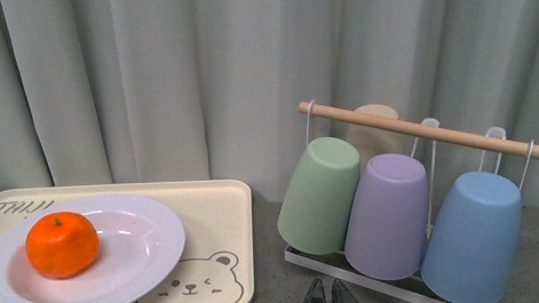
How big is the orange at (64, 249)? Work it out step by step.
Actual size ≈ 7.4 cm
Edge pixels: (43, 216), (80, 272)
Size in the image = √((80 − 43)² + (272 − 216)²) = 67 px
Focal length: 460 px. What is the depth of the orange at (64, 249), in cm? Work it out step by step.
Depth = focal length × actual size / size in the image = 460 × 7.4 / 67 = 50.8 cm
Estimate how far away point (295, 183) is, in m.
0.463
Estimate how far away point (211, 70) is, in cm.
59.3
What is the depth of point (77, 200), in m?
0.619
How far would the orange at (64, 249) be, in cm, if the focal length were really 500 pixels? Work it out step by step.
Depth = focal length × actual size / size in the image = 500 × 7.4 / 67 = 55.2 cm
